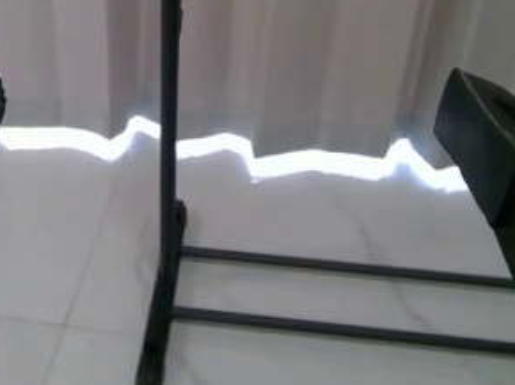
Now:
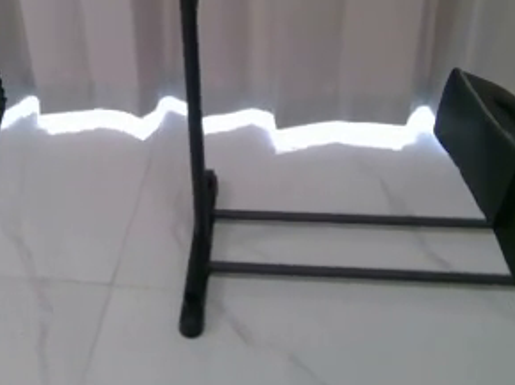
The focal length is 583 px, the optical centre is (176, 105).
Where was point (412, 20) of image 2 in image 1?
[403, 55]
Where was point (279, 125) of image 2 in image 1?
[257, 152]
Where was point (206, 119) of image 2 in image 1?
[180, 143]
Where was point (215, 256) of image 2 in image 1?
[179, 300]
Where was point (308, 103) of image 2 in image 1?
[287, 130]
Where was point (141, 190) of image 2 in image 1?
[104, 218]
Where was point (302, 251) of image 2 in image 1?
[273, 298]
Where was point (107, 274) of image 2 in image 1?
[60, 313]
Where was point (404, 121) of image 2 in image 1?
[383, 154]
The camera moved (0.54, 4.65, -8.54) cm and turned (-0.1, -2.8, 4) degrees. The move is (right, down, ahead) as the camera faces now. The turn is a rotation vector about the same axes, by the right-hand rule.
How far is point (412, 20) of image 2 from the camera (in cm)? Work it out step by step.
Match in image 1: (403, 55)
Lens distortion: small
With the camera's turn undone = (403, 55) rotated by (0.1, 2.8, -4) degrees = (432, 36)
Shift in x = 432 − 412 = 20 px
Pixels from centre = 432 − 176 = 256 px
Depth = (focal length × move right − pixels from centre × move ahead) / shift = (583 × 0.54 − 256 × (-8.54)) / 20 = (314.82 − (-2186.24)) / 20 = 2501.06 / 20 = 125.1 cm
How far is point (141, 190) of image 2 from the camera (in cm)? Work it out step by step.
Match in image 1: (104, 218)
Lens distortion: small
With the camera's turn undone = (104, 218) rotated by (0.1, 2.8, -4) degrees = (141, 220)
Shift in y = 220 − 190 = 30 px
Pixels from centre = 220 − 105 = 115 px
Depth = (focal length × move down − pixels from centre × move ahead) / shift = (583 × 4.65 − 115 × (-8.54)) / 30 = (2710.95 − (-982.1)) / 30 = 3693.05 / 30 = 123.1 cm
